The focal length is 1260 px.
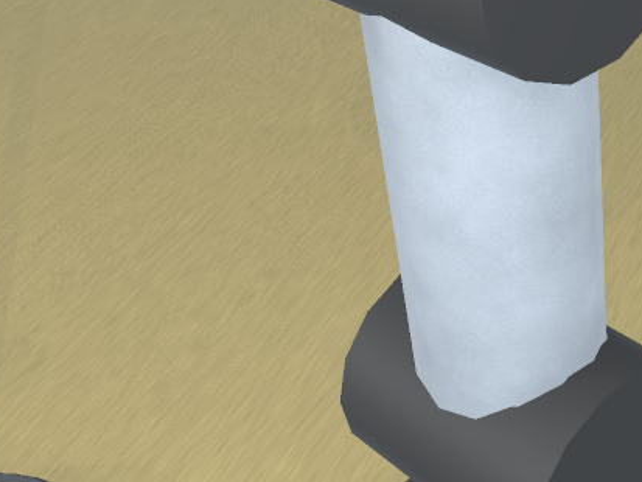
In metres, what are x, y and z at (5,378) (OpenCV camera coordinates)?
(-0.171, 0.075, 0.678)

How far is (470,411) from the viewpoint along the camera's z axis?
1.431ft

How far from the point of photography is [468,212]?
1.242ft

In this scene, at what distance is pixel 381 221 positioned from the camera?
77.7 cm

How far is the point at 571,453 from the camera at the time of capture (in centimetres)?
41.8

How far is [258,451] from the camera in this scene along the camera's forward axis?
622 millimetres

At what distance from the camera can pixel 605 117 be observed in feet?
2.824

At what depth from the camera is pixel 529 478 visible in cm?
42.0

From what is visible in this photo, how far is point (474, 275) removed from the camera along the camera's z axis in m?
0.395

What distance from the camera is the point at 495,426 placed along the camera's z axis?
43.2cm
